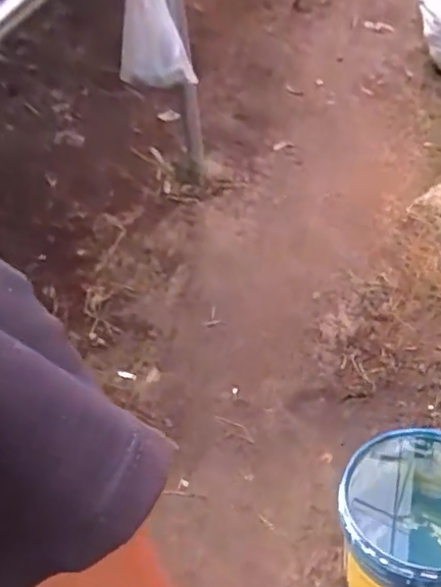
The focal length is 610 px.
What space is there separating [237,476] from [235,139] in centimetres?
177.9

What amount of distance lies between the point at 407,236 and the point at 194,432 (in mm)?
1066

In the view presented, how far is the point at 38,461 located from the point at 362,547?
0.912 meters

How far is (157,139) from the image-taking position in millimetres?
2727

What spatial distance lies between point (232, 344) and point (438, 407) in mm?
630

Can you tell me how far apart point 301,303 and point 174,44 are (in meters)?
0.849

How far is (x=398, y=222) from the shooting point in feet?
7.223

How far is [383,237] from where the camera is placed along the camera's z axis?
2.185 m

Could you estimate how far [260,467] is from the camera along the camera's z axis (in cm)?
152.6

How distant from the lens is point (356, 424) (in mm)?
1596

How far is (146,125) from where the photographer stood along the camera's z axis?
2.783m

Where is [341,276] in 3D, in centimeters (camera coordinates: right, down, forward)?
(39.0, -4.3, 195.8)

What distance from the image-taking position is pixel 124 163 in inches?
103.17

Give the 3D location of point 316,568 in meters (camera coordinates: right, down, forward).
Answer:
(0.210, 0.612, 1.252)

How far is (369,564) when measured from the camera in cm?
94.9

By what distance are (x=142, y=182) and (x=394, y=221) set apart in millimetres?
952

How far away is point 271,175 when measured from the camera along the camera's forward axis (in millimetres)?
2453

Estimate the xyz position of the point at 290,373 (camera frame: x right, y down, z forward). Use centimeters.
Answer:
(20.3, 23.6, 173.1)
